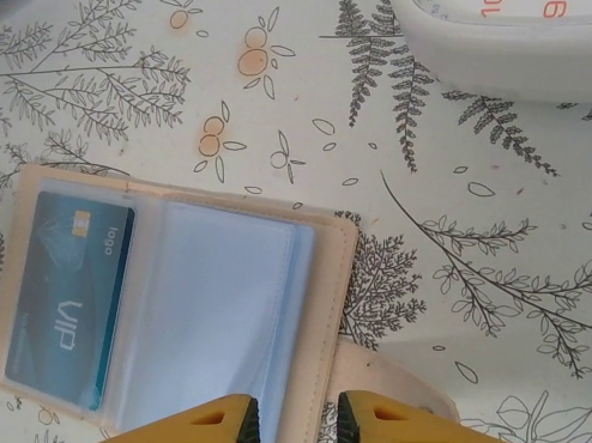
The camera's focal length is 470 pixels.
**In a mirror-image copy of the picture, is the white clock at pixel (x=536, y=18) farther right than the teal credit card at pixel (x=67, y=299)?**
no

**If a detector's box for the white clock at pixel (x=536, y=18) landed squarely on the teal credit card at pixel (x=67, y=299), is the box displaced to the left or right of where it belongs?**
left

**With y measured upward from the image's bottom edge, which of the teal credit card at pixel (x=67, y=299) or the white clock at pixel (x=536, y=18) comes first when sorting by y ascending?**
the teal credit card

